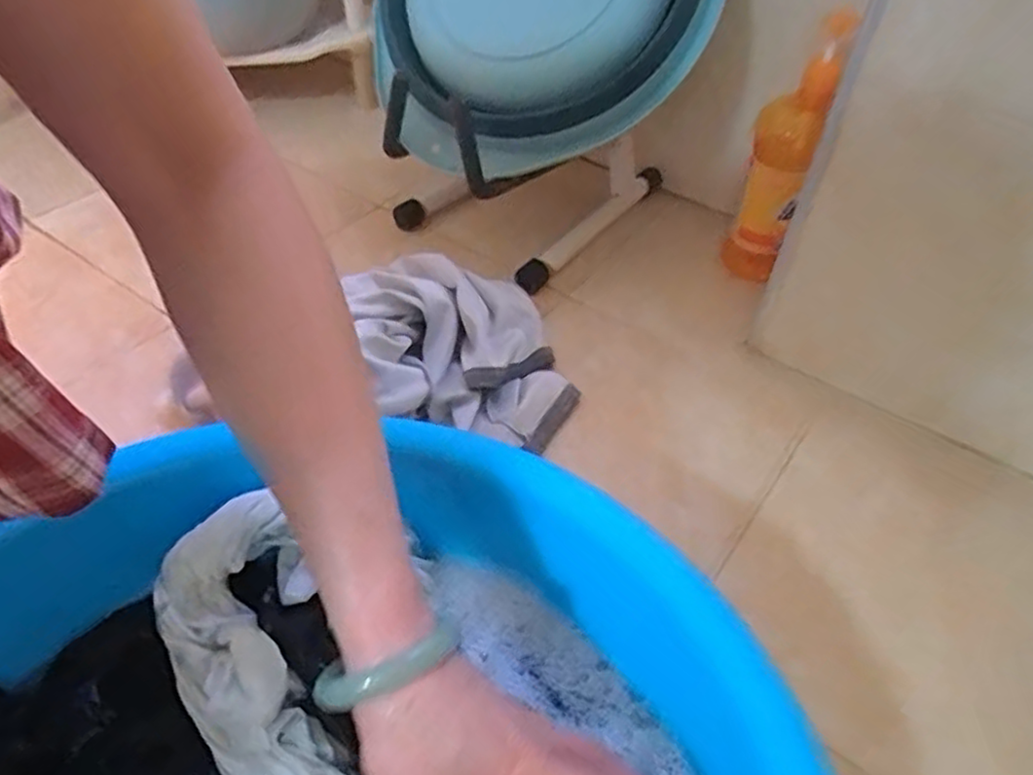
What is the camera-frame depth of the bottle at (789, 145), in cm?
74.8
